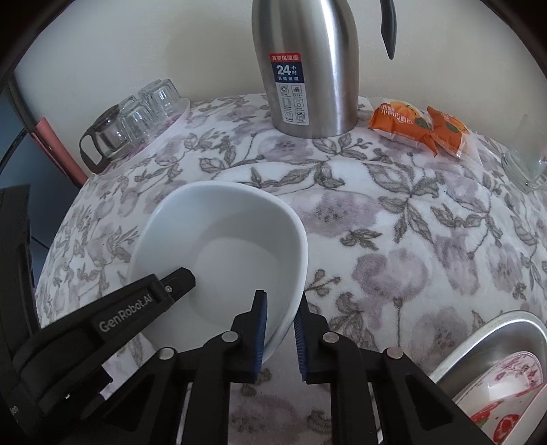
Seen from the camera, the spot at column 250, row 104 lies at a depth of 32.6cm.
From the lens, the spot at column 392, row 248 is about 16.2cm away.
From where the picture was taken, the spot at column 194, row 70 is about 32.6cm away.
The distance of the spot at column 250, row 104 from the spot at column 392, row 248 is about 33.9cm.
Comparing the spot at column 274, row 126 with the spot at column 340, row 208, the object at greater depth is the spot at column 274, row 126.
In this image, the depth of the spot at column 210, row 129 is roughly 30.5cm.
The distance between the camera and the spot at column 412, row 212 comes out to 17.1cm.
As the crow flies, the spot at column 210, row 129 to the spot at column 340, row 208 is 26.2cm.
